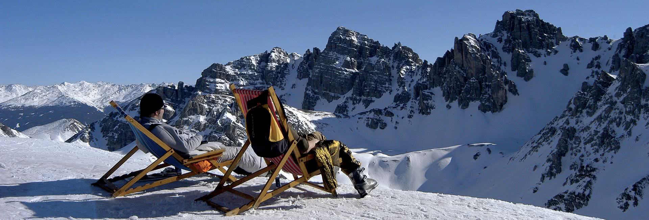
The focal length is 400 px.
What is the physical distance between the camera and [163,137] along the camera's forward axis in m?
6.28

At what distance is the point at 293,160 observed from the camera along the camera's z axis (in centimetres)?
639

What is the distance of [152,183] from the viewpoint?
258 inches

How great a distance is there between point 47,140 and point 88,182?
29.3 ft

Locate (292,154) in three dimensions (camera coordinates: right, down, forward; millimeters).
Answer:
(-503, 695, 6289)

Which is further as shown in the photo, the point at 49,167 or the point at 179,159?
the point at 49,167

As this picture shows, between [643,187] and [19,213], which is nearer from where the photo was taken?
[19,213]

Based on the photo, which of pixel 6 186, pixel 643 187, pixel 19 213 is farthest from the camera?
pixel 643 187

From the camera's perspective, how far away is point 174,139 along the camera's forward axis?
6438 millimetres

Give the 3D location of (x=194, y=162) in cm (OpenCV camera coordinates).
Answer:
(-219, 89, 672)

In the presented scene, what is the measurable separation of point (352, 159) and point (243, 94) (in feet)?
7.61

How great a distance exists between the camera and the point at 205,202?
20.3ft

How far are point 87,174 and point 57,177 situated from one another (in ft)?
2.21

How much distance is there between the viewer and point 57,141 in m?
13.9

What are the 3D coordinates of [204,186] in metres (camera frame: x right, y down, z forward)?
(-2.24, 1.43, 7.45)

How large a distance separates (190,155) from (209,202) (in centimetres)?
102

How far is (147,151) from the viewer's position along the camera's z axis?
23.3 feet

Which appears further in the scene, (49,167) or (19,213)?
(49,167)

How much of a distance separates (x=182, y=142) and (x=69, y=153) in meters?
6.86

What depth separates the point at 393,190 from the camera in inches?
328

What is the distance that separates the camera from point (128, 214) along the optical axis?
17.8ft

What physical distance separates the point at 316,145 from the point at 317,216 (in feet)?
4.30

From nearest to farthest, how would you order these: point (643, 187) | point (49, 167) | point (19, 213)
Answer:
point (19, 213), point (49, 167), point (643, 187)
